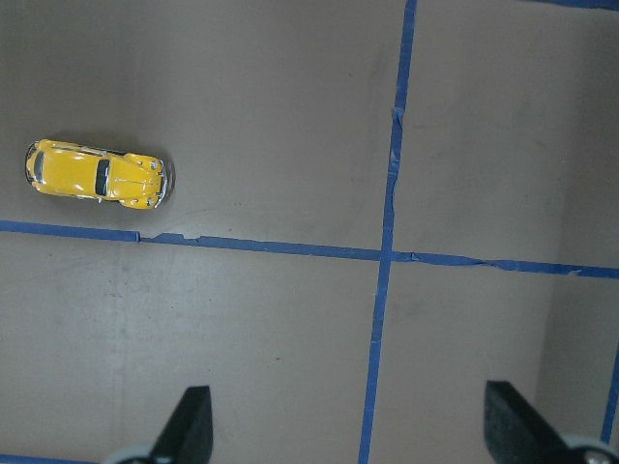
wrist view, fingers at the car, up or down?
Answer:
up
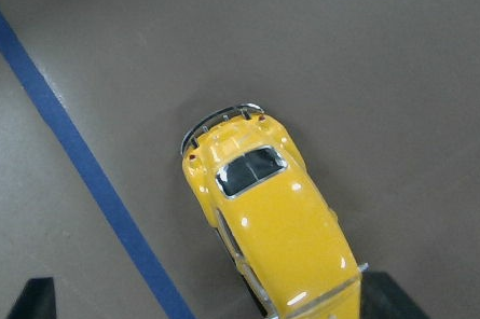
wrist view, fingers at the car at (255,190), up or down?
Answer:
up
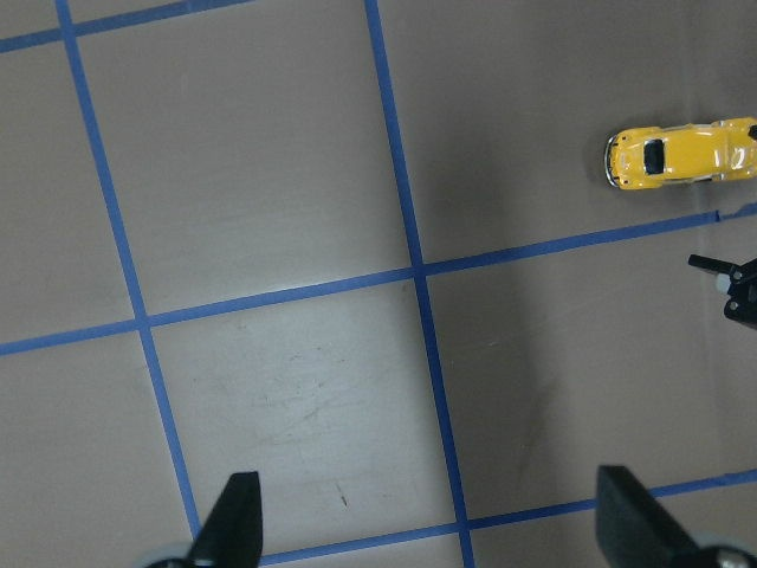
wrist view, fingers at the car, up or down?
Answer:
up
